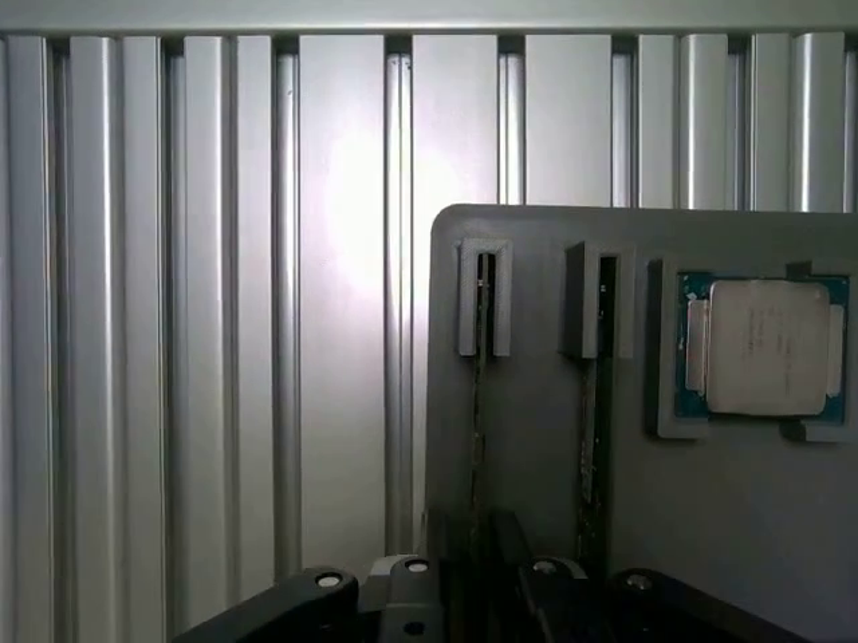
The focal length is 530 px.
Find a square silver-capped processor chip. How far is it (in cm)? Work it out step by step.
Position in the image: (767, 365)
Endpoints: (766, 416), (769, 280)
Span in the image = √((769 - 766)² + (416 - 280)²) = 136 px
Physical span ≈ 4.3 cm
Distance from the camera = focal length · physical span / span in the image = 530 · 4.3 / 136 = 16.8 cm
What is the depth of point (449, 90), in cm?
18.4
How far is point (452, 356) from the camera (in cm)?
17.8
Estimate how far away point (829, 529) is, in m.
0.18
